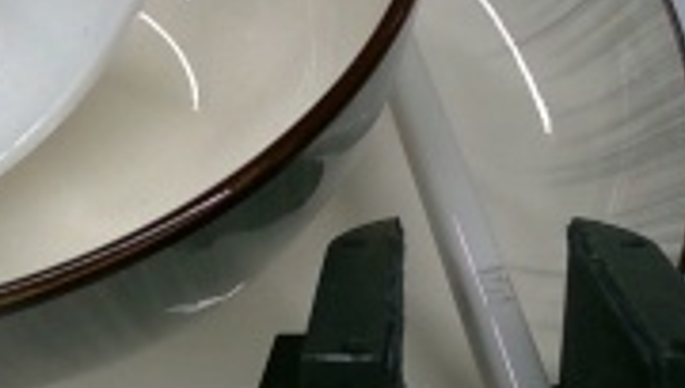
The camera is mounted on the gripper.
Operator: Where in the image can you see a plate?
Robot: <603, 85>
Operator: Quick one: depth of the white chopstick near <477, 298>?
Robot: 0.099 m.
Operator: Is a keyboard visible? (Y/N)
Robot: N.
